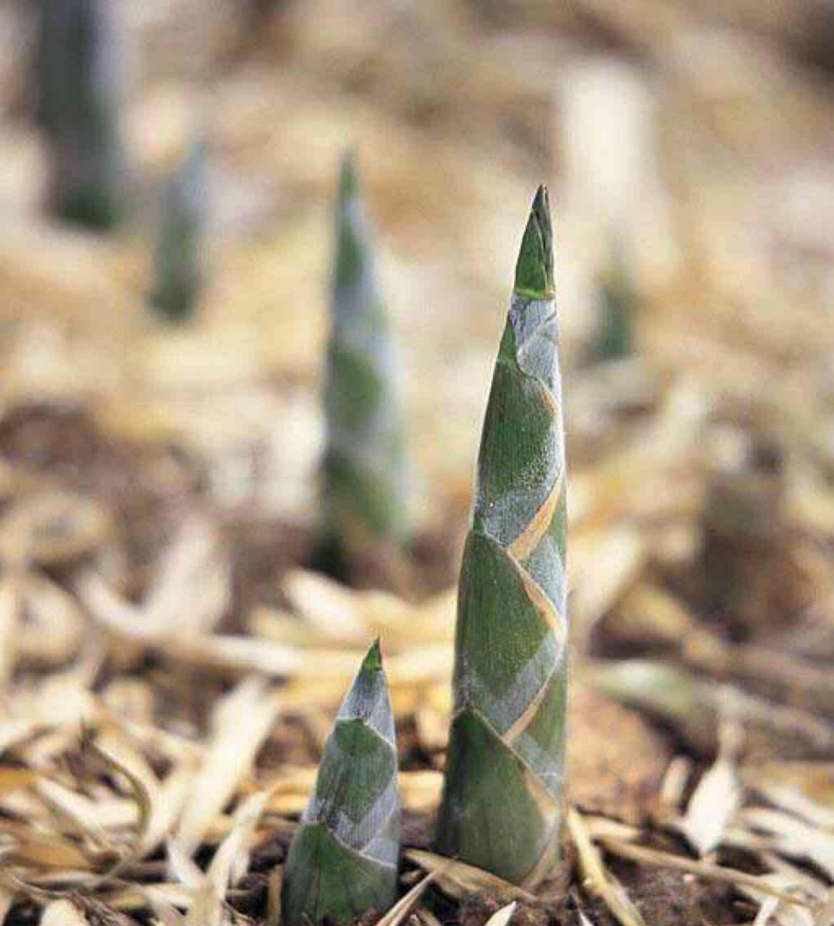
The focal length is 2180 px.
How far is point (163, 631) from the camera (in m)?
0.953
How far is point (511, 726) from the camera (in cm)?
71.4
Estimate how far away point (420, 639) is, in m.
0.925
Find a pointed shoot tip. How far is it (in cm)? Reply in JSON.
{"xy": [537, 252], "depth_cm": 67.6}
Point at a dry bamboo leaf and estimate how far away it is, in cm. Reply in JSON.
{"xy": [696, 868], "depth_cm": 75.8}
